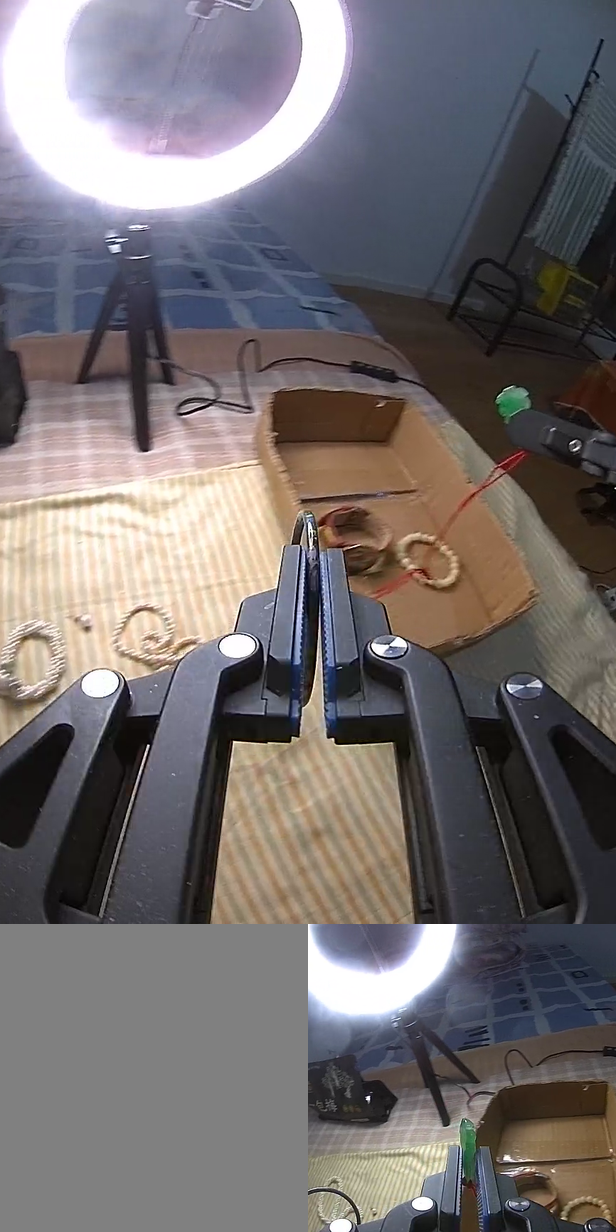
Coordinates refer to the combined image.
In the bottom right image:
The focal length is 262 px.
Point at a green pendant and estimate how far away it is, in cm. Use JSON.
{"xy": [467, 1141], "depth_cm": 12.0}
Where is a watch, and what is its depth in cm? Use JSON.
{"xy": [530, 1179], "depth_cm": 29.3}
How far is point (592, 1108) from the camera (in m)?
0.337
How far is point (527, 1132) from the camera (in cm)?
36.1
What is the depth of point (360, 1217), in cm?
33.0
